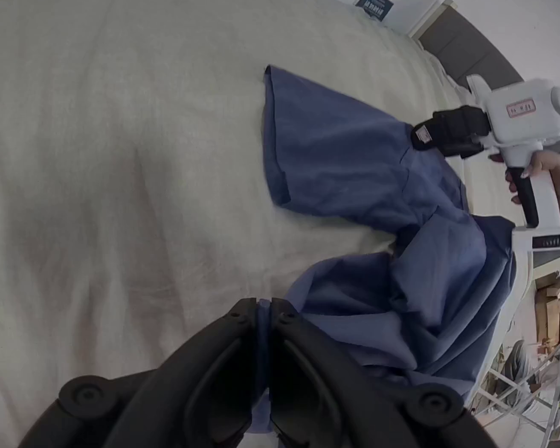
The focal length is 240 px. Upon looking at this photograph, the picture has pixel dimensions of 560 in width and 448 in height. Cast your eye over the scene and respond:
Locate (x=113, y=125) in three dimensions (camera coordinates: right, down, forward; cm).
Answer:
(-11.9, -6.8, 13.5)

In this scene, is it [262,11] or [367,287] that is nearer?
[367,287]

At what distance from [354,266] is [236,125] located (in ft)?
0.47

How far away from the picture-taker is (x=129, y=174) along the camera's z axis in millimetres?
133

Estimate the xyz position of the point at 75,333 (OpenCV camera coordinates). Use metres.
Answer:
(-0.110, 0.064, 0.092)

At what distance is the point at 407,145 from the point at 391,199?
108 millimetres

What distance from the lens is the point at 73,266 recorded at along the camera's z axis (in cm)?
10.3

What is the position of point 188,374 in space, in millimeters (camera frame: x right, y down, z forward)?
(-25, 43, 57)

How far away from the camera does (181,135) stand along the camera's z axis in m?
0.16

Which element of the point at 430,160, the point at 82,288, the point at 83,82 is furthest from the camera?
the point at 430,160

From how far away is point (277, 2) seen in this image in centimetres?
34.0

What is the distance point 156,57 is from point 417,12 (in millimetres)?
1279

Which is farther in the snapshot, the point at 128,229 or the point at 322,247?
the point at 322,247

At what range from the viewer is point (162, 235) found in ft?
0.44

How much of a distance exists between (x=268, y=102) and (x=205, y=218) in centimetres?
12.8

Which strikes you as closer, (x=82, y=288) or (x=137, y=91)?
(x=82, y=288)

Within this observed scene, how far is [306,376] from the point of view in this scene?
66 mm

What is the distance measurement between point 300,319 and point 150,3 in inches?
15.25

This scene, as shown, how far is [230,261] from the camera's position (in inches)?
5.82

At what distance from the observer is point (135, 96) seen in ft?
0.49

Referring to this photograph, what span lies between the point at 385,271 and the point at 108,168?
0.21 m

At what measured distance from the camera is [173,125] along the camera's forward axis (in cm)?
15.8

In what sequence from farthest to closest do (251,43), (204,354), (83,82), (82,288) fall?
(251,43), (83,82), (82,288), (204,354)
